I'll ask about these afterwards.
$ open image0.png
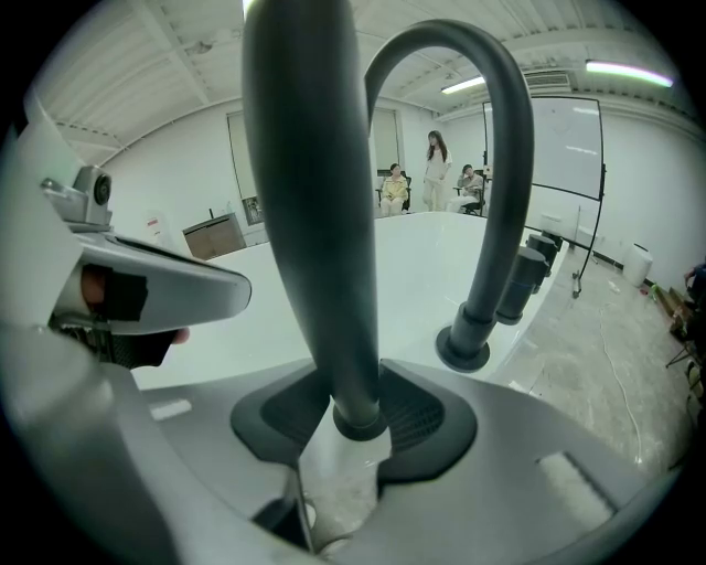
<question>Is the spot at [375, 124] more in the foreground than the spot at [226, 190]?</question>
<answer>No</answer>
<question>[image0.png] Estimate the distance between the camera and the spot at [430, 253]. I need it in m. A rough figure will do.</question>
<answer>0.9 meters</answer>
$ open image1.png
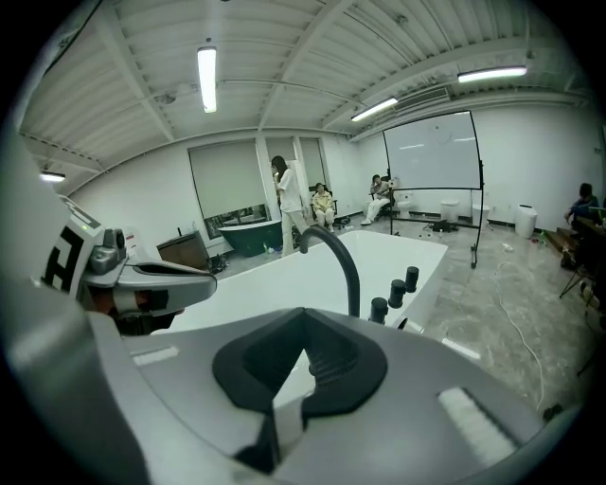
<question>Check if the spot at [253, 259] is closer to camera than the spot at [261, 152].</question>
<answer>Yes</answer>
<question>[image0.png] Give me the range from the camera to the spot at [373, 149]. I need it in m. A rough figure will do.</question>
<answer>2.8 meters</answer>
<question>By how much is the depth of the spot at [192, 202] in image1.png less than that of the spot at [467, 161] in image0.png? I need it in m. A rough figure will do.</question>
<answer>0.4 meters</answer>
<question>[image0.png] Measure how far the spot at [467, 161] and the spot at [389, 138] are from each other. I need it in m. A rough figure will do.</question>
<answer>1.8 meters</answer>
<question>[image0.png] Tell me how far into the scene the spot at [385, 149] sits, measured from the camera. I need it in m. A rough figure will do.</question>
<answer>3.0 meters</answer>
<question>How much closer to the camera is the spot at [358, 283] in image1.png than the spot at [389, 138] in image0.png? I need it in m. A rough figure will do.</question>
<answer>2.7 meters</answer>
